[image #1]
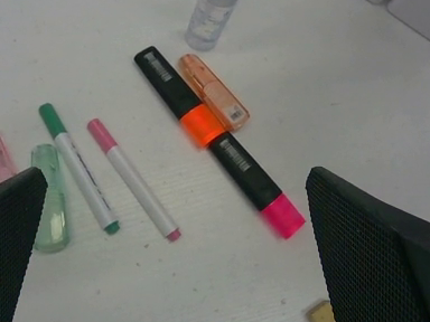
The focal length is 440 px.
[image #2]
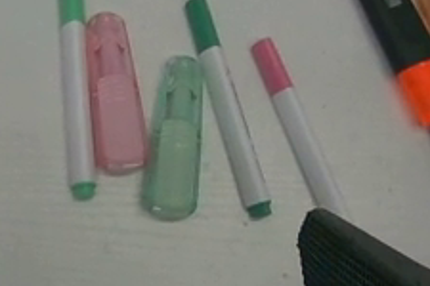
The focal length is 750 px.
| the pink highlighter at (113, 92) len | 0.09 m |
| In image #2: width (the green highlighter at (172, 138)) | 0.03 m |
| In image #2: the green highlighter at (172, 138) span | 0.09 m |
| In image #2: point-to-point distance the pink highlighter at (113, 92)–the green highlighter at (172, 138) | 0.04 m |
